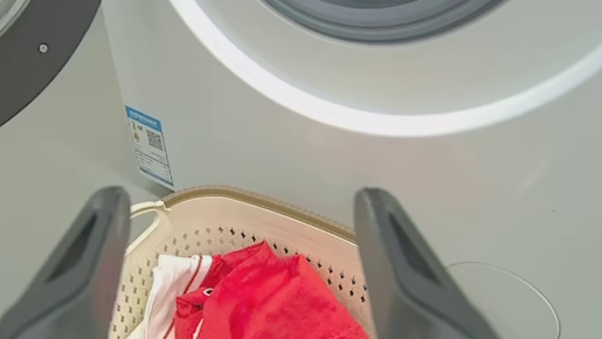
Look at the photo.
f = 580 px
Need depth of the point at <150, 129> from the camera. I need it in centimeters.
68.3 centimeters

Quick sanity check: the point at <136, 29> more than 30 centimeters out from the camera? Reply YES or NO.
YES

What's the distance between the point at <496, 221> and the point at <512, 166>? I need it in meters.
0.055 meters

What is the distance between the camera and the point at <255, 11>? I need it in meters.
0.529 meters

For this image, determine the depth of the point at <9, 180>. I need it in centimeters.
79.5 centimeters

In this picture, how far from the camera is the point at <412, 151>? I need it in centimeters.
48.9 centimeters

